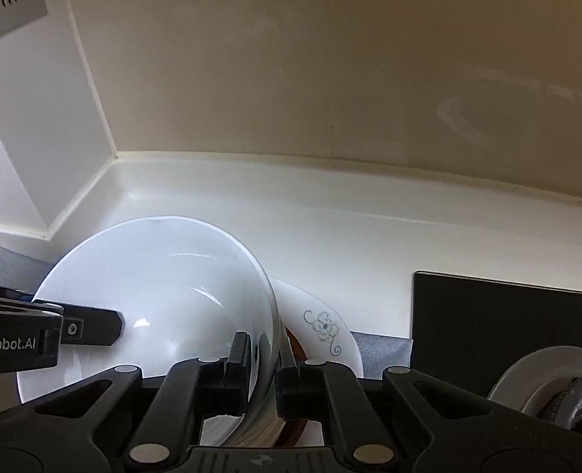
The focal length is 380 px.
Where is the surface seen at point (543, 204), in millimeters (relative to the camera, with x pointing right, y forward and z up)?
(268, 337, 37)

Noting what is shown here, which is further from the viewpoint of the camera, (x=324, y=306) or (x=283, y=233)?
(x=283, y=233)

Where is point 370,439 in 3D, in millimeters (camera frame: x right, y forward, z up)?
(15, 60, -36)

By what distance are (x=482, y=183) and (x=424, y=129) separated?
0.276 feet

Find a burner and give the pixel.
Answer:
[581, 402]

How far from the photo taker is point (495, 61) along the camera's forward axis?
27.5 centimetres

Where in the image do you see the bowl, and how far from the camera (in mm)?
[164, 301], 172 mm

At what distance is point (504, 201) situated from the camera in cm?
34.8

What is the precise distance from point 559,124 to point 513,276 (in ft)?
0.52

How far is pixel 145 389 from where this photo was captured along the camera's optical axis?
0.265ft

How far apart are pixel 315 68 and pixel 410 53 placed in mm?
88

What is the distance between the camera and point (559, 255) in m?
0.34

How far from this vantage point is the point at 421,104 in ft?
1.06

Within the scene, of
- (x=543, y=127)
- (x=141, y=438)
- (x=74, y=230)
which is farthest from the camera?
(x=74, y=230)

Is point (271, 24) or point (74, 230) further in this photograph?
point (74, 230)

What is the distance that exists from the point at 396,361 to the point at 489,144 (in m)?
0.23

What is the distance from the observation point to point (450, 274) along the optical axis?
0.33 metres

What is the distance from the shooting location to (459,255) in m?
0.35

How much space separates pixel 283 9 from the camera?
0.952ft
